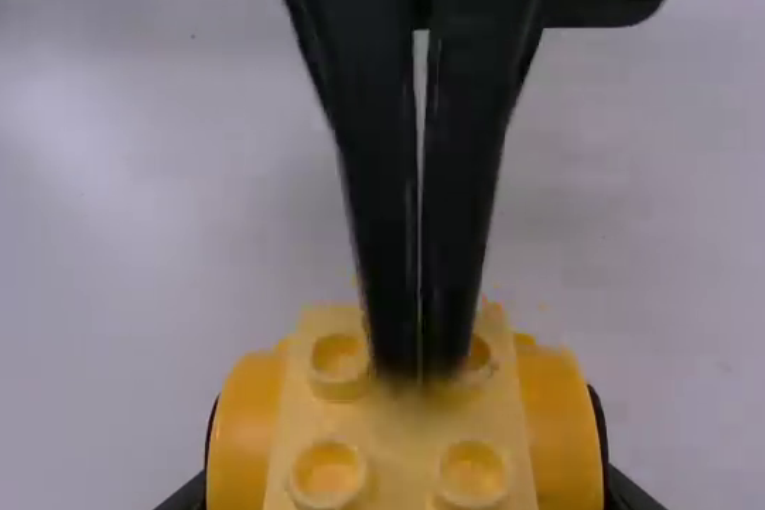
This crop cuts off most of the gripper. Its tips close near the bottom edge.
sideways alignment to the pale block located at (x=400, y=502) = 0.1 cm left.
